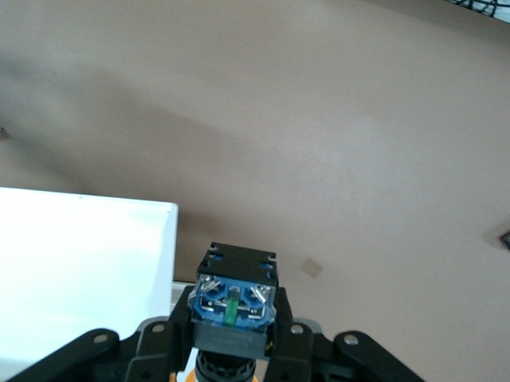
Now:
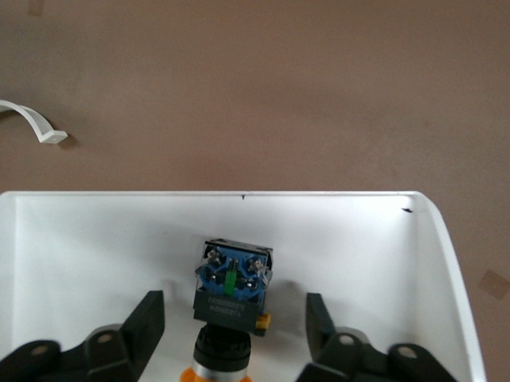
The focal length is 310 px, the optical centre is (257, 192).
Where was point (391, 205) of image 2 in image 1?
[160, 208]
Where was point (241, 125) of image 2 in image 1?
[139, 135]
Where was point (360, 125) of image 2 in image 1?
[227, 143]
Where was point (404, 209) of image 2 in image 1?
[167, 211]
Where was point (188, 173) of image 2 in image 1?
[97, 169]
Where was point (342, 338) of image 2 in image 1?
on the gripper
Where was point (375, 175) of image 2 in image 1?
[235, 182]
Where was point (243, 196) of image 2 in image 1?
[80, 196]
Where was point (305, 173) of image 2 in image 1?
[185, 176]
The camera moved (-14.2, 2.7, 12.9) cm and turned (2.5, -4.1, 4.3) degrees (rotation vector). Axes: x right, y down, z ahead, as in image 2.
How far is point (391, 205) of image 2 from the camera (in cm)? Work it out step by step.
In image 1: (160, 208)
Lens distortion: small
Corrected for the turn = (160, 208) rotated by (-2.5, 4.1, -4.3) degrees = (185, 227)
Parallax in x = 185 - 391 = -206 px
Pixels from centre = 185 - 257 = -72 px
Depth = (focal length * move right - pixels from centre * move ahead) / parallax = (310 * (-14.2) - (-72) * 12.9) / (-206) = (-4402 - (-928.8)) / (-206) = -3473.2 / (-206) = 16.9 cm
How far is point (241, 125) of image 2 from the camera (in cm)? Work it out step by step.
In image 1: (139, 135)
Lens distortion: small
Corrected for the turn = (139, 135) rotated by (-2.5, 4.1, -4.3) degrees = (161, 158)
Parallax in x = 161 - 241 = -80 px
Pixels from centre = 161 - 257 = -96 px
Depth = (focal length * move right - pixels from centre * move ahead) / parallax = (310 * (-14.2) - (-96) * 12.9) / (-80) = (-4402 - (-1238.4)) / (-80) = -3163.6 / (-80) = 39.5 cm
